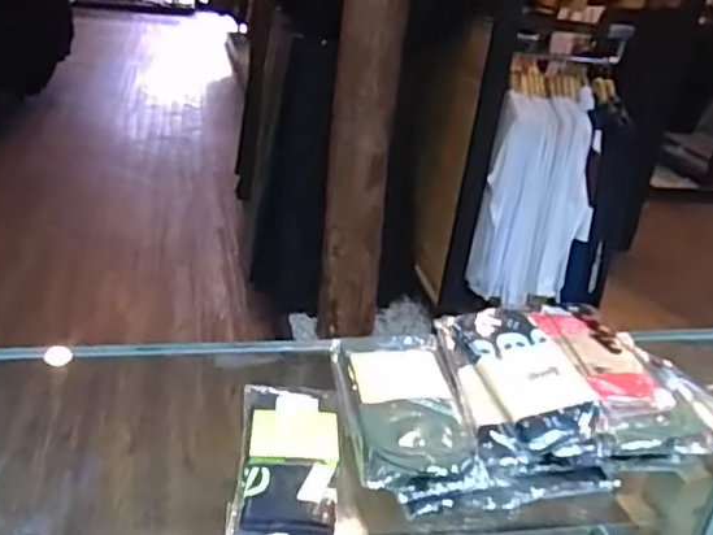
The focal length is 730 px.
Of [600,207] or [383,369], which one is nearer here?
[383,369]

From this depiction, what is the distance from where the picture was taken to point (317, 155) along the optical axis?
269.8cm

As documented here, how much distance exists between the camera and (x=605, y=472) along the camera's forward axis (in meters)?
0.696

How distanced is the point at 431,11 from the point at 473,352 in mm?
2145

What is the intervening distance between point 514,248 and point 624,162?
0.488 metres

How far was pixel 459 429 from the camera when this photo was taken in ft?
2.195

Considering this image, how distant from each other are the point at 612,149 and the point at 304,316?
128.3 centimetres

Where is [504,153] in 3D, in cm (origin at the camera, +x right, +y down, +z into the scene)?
(50.9, -39.2, 255.0)

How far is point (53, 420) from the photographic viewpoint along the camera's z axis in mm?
2334

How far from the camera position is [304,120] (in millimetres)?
2704

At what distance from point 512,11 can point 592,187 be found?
2.224 ft

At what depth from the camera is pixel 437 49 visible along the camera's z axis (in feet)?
8.895

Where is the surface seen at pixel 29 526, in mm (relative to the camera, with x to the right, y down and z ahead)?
(-974, 772, 2122)

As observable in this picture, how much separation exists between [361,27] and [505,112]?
593 millimetres

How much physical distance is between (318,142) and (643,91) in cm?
115.1

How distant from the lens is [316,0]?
2.453 meters

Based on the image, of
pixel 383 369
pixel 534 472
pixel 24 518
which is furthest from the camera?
pixel 24 518

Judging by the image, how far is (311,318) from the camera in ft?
9.484

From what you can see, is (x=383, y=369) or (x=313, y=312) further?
(x=313, y=312)

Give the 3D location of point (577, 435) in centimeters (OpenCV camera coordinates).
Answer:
(19.6, 15.0, 66.1)

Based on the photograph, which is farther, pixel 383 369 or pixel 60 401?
pixel 60 401

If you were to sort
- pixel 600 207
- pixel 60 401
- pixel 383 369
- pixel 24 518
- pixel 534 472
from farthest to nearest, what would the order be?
pixel 600 207 → pixel 60 401 → pixel 24 518 → pixel 383 369 → pixel 534 472

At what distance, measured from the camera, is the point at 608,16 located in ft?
8.410
